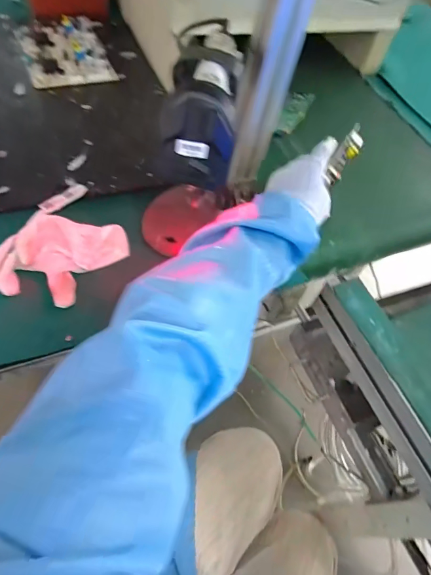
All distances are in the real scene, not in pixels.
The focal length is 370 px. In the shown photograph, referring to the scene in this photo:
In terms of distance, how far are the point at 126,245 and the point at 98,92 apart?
13.25 inches

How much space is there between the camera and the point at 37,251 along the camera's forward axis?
0.423 m

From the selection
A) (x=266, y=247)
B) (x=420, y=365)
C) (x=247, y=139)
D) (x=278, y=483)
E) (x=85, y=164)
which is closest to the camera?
(x=266, y=247)

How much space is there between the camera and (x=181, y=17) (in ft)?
1.840

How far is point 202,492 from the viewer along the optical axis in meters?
0.532

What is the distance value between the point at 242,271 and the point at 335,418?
28.5 centimetres

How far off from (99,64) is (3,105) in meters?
0.198

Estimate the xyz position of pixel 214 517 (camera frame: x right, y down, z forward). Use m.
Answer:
(-0.001, 0.320, 0.519)

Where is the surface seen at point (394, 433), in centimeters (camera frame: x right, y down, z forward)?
(20.0, 16.3, 41.5)

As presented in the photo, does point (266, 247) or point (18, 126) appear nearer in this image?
point (266, 247)

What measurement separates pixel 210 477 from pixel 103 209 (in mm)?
412

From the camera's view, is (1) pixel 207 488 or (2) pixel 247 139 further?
(1) pixel 207 488

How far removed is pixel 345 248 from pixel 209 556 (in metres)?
0.467

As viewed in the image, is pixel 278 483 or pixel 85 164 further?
pixel 278 483

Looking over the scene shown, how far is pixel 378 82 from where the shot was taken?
0.796 metres

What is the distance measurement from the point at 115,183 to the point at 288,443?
91.3 cm

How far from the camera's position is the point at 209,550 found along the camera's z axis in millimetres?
504

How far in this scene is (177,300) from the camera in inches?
11.36

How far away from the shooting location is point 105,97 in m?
0.627

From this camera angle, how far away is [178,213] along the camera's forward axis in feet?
1.644

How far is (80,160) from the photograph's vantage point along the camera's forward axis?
0.532 meters

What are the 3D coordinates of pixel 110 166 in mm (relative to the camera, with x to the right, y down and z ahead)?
(-150, -173, 531)

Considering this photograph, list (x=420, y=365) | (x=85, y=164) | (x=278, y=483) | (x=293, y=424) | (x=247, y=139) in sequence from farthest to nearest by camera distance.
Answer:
(x=293, y=424)
(x=278, y=483)
(x=85, y=164)
(x=247, y=139)
(x=420, y=365)
